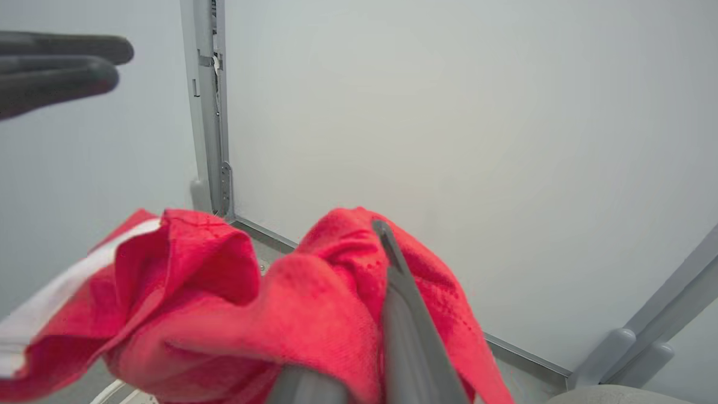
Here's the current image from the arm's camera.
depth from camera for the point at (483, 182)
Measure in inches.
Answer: 21.2 in
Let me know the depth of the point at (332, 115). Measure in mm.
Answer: 611 mm
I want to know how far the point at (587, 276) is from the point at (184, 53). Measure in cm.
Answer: 84.9 cm
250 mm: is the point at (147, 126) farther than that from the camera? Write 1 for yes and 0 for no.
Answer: 1
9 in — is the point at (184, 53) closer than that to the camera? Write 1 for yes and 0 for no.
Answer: 0
